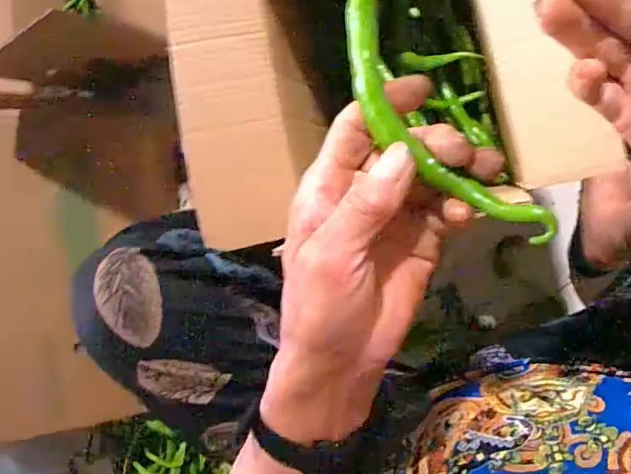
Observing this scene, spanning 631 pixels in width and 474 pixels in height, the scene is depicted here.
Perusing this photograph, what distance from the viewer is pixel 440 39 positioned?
513mm

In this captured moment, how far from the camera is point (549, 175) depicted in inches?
15.16

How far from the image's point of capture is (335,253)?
229 millimetres

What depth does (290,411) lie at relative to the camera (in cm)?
26.4

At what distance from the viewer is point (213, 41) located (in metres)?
0.41

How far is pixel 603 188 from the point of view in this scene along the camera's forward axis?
548mm
